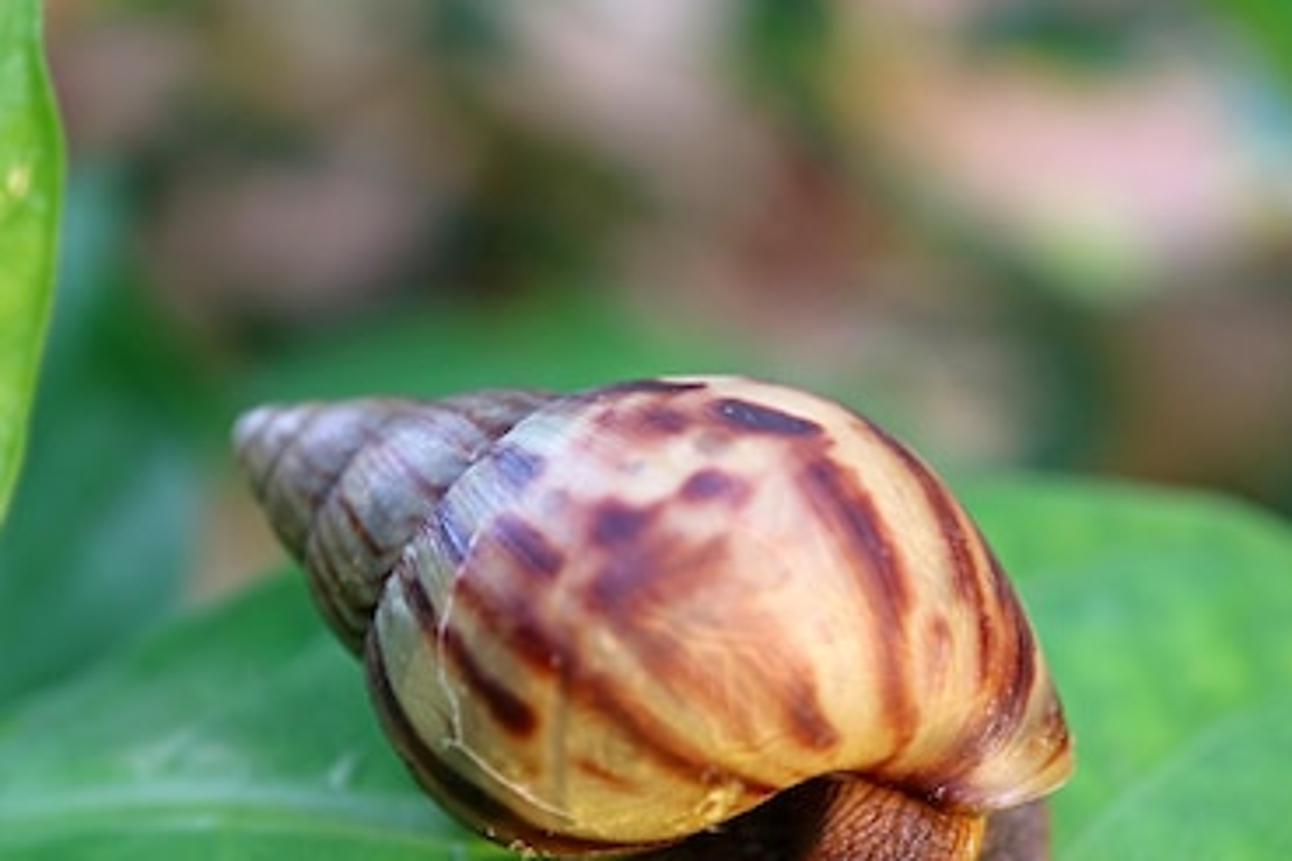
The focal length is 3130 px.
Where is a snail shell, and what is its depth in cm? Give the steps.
Location: (691, 652)
Opposite edges: (250, 414), (1041, 841)
Span in pixels = sqrt((1041 - 250)^2 + (841 - 414)^2) = 899 px
Actual span: about 5.2 cm
Distance = focal length * actual span / span in pixels = 3130 * 5.2 / 899 = 18.1 cm
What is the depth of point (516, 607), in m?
0.178
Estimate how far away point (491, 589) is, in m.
0.178
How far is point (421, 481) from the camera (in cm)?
18.7
